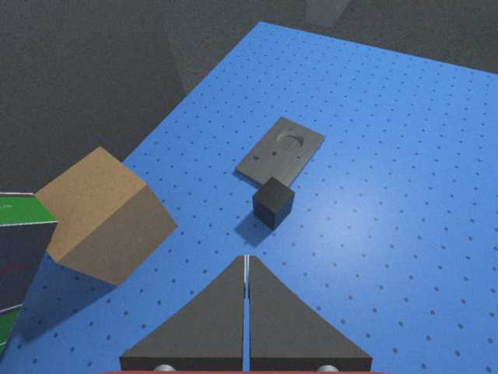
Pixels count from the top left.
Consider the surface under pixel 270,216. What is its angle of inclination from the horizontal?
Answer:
Approx. 90°.
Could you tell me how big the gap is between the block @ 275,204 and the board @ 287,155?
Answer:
Approx. 0.5 centimetres.
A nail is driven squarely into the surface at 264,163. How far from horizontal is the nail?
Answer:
Approx. 90°.
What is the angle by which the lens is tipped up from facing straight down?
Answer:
Approx. 32°.
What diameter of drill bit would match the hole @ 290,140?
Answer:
Approx. 3.7 centimetres.
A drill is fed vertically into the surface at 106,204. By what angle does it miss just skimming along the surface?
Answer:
Approx. 90°.
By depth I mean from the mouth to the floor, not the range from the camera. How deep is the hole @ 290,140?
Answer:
Approx. 0.9 centimetres.
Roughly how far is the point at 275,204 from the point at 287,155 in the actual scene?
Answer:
Approx. 10.3 centimetres.
